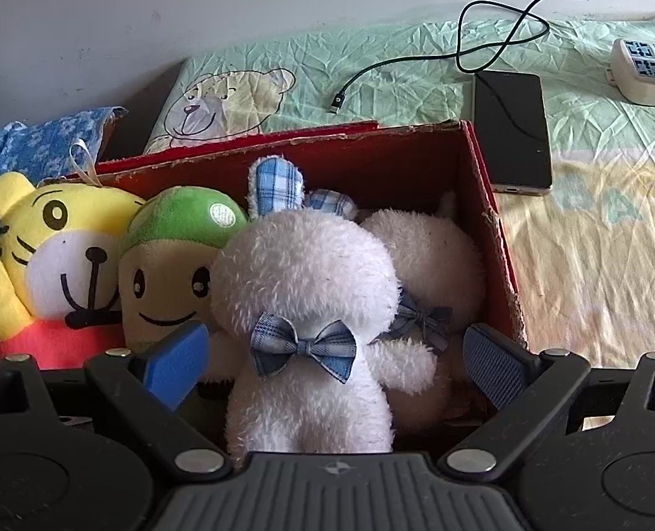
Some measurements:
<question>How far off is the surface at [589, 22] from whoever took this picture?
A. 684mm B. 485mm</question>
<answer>B</answer>
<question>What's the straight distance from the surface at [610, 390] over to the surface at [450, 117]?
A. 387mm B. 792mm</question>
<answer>A</answer>
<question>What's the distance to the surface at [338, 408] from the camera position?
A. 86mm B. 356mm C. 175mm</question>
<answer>C</answer>
